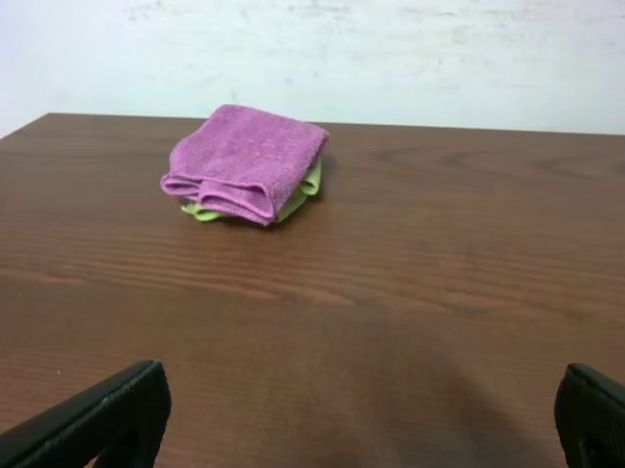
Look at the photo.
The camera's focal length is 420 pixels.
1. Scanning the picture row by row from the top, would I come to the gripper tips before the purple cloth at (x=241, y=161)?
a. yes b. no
b
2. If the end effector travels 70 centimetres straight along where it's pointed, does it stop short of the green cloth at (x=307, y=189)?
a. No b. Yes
a
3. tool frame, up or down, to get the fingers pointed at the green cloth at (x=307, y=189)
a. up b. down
b
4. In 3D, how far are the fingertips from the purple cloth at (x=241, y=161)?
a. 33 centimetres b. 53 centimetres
a
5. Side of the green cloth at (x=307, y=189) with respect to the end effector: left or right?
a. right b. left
b
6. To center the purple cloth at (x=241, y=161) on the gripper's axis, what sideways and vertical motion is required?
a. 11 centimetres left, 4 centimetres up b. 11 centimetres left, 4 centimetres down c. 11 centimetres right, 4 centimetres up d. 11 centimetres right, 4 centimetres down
b
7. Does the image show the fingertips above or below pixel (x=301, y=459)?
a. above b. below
a
